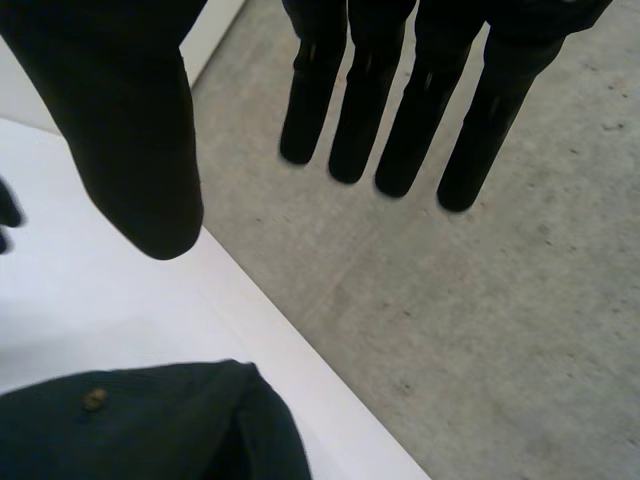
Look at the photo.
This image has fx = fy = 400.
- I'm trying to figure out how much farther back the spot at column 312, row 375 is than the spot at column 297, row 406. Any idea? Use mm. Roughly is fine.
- Around 97 mm
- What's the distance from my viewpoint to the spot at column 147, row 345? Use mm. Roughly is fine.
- Around 461 mm
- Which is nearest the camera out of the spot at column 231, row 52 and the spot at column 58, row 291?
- The spot at column 58, row 291
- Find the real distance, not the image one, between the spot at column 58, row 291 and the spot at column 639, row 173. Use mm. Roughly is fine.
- Around 759 mm
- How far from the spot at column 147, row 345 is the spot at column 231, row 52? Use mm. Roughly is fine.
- Around 692 mm
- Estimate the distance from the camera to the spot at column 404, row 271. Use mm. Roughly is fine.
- Around 666 mm
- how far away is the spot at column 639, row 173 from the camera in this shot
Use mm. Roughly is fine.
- Around 537 mm
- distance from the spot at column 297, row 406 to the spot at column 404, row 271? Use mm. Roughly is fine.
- Around 277 mm
